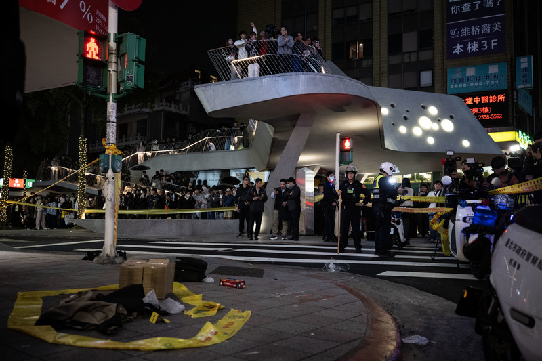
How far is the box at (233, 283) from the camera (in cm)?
471.3
